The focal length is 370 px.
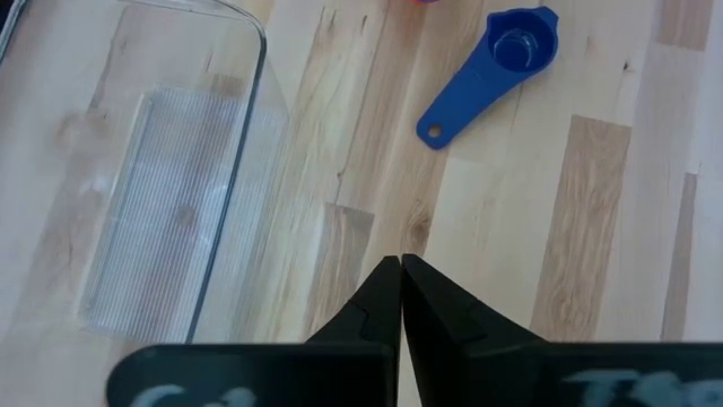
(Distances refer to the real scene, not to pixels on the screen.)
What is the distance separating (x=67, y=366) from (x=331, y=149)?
0.876 ft

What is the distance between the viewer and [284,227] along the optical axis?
11.29 inches

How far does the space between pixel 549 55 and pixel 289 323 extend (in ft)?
0.924

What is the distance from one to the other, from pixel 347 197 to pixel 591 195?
186 millimetres

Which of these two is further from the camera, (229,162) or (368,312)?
(229,162)

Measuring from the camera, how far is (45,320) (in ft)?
0.945

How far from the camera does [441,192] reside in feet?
0.929

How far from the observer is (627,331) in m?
0.261

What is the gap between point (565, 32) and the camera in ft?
0.966

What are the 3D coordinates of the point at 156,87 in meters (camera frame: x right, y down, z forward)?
(-0.178, -0.102, 0.310)

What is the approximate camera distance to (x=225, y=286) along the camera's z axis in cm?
28.3

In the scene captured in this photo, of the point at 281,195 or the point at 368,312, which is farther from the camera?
the point at 281,195

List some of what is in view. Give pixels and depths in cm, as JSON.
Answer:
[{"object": "basket", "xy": [170, 215], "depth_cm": 29.3}]

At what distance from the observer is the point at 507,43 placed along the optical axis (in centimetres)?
28.6

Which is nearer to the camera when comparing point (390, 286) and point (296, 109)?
point (390, 286)

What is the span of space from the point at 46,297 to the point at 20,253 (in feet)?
0.145

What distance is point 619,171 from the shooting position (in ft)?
0.908

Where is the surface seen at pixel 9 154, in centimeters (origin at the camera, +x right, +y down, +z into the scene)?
(-30.3, -4.5, 30.9)
